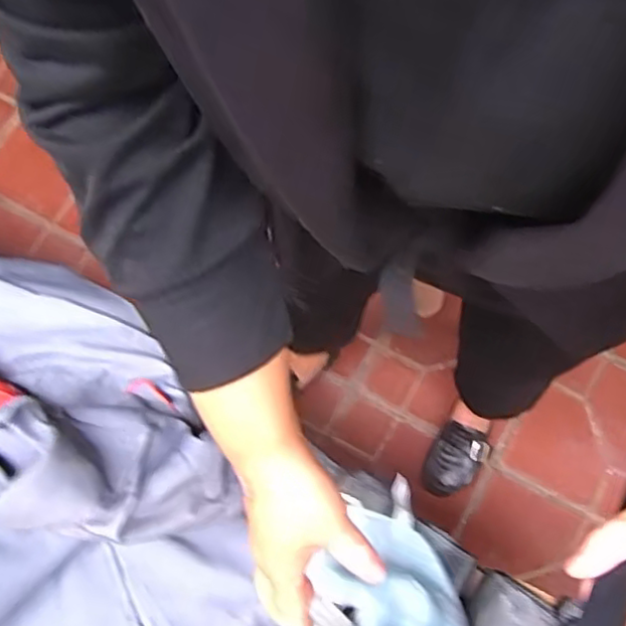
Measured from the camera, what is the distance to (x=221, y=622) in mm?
597

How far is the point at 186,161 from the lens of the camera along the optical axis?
0.358m

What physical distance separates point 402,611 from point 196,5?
50.6 cm

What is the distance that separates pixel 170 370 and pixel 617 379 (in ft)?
3.165

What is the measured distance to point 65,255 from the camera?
4.686 feet

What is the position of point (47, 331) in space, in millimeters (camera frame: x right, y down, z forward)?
(-267, 30, 736)

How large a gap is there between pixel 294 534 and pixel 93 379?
372 millimetres

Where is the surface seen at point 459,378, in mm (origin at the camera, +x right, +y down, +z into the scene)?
(251, 121, 1093)

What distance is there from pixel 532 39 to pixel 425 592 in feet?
1.633

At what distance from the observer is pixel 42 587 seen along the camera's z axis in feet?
2.062

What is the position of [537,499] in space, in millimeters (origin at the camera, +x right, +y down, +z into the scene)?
(433, 364, 1191)

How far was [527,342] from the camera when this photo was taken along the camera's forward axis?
3.376ft

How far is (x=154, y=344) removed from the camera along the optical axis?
723 millimetres

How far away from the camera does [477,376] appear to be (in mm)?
1068

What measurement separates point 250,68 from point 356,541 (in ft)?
0.983

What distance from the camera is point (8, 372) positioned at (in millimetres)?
708

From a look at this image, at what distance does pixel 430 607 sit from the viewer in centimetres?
55.8
